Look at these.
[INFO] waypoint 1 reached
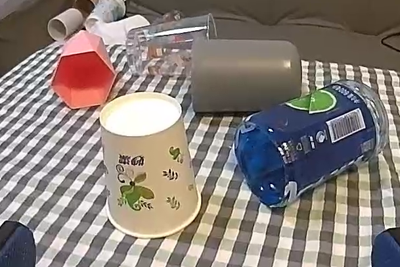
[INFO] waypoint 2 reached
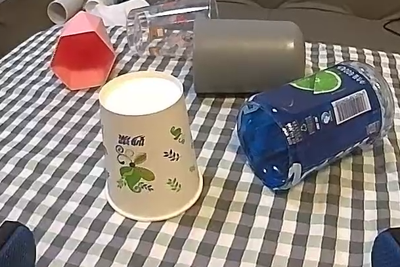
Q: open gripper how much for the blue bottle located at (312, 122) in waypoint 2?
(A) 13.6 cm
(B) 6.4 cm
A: B
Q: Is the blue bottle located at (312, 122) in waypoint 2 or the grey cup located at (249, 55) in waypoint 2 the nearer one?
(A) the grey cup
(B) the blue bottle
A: B
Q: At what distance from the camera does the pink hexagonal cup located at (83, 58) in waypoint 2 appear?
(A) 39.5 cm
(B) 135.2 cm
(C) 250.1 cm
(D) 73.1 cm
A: A
